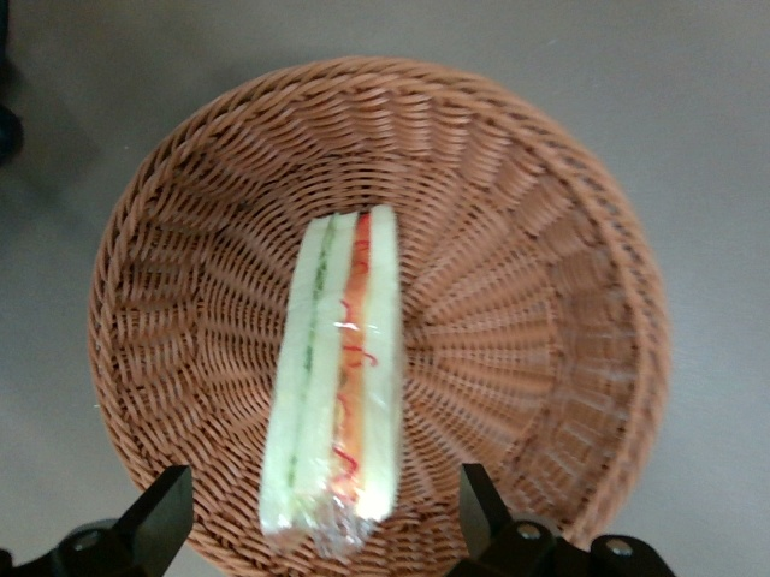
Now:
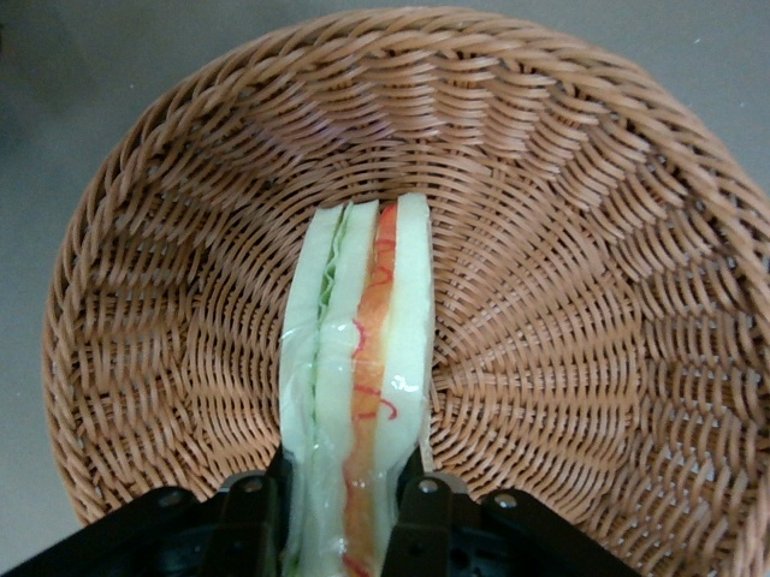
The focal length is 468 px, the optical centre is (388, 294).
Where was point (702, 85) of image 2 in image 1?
[562, 76]
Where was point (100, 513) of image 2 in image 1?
[151, 478]
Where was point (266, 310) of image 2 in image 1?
[254, 305]
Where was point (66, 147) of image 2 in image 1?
[83, 202]
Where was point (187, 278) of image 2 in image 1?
[190, 289]
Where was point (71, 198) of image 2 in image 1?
[92, 242]
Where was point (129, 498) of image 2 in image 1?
[170, 464]
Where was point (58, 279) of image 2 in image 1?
[93, 301]
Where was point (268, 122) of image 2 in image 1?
[231, 159]
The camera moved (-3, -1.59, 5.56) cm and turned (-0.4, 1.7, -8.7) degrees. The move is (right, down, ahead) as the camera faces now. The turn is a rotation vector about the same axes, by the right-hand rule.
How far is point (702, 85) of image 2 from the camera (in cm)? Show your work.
In image 1: (562, 76)
Lens distortion: small
Without the rotation = (562, 76) rotated by (0.4, -1.7, 8.7) degrees = (578, 102)
Shift in x = 578 - 702 = -124 px
Pixels from centre = 578 - 388 = 190 px
Depth = (focal length · move right - pixels from centre · move ahead) / shift = (468 · (-3) - 190 · 5.56) / (-124) = (-1404 - 1056.4) / (-124) = -2460.4 / (-124) = 19.8 cm
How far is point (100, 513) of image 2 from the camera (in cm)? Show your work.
In image 1: (151, 478)
Lens distortion: small
Without the rotation = (151, 478) rotated by (0.4, -1.7, 8.7) degrees = (109, 438)
Shift in y = 438 - 513 = -75 px
Pixels from centre = 438 - 294 = 144 px
Depth = (focal length · move down - pixels from centre · move ahead) / shift = (468 · (-1.59) - 144 · 5.56) / (-75) = (-744.12 - 800.64) / (-75) = -1544.76 / (-75) = 20.6 cm
